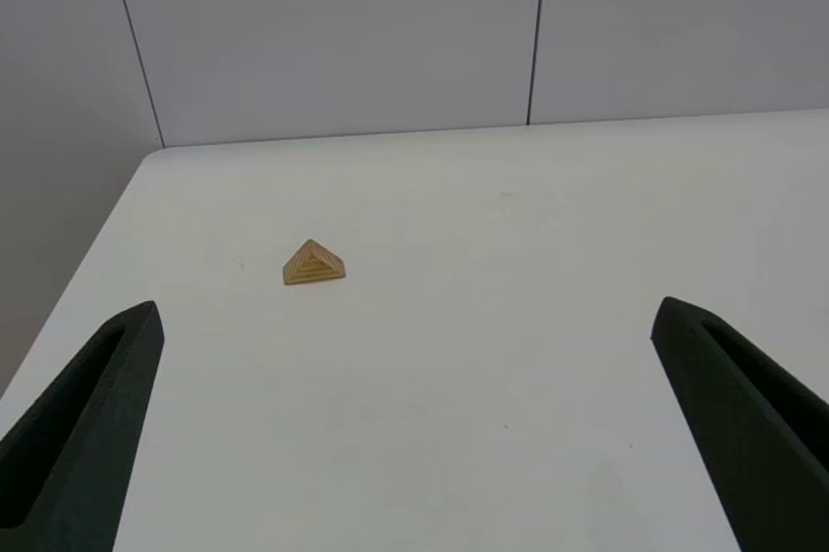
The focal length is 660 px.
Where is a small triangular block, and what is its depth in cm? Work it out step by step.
Pixel: (312, 264)
Opposite edges: (286, 263), (337, 257)
Apparent span = √((337 - 286)² + (263 - 257)²) = 51 px
Real span ≈ 4.0 cm
Depth = focal length × real span / apparent span = 660 × 4.0 / 51 = 51.8 cm
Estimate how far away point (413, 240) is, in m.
0.542
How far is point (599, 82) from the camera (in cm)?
67.7
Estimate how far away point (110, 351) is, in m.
0.105
